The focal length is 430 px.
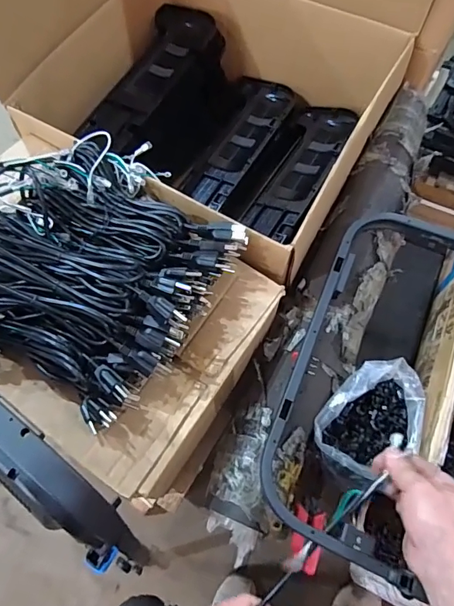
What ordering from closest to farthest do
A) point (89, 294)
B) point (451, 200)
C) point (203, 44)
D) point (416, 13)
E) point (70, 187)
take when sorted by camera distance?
point (89, 294) < point (70, 187) < point (416, 13) < point (203, 44) < point (451, 200)

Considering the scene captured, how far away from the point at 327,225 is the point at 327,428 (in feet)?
1.13

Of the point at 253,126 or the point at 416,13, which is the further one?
the point at 253,126

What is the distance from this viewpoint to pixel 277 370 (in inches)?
25.72

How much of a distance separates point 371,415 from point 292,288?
0.735 feet

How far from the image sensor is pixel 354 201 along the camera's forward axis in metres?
0.77

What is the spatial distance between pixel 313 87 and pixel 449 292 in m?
0.57

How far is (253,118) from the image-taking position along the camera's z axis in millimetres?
995

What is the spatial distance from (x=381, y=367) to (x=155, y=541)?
0.95 m

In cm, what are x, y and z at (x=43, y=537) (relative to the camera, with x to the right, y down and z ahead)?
(-56.7, 71.9, 134.5)

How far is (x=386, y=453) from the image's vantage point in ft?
1.83

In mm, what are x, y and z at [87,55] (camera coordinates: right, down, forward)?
(-284, -504, 845)

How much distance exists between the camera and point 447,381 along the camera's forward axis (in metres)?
0.66

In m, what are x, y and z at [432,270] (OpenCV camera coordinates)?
(0.472, -0.077, 1.028)

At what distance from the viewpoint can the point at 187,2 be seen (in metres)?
0.98

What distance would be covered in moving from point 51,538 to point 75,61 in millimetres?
1331

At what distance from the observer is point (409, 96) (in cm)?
86.4

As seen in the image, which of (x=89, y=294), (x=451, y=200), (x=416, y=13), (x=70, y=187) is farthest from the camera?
(x=451, y=200)

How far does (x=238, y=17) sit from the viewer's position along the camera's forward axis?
968 millimetres

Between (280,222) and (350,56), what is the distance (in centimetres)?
41.9

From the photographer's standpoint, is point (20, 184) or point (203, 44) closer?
point (20, 184)

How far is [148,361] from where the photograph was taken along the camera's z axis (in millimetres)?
544

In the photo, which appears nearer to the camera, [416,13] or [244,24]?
[416,13]
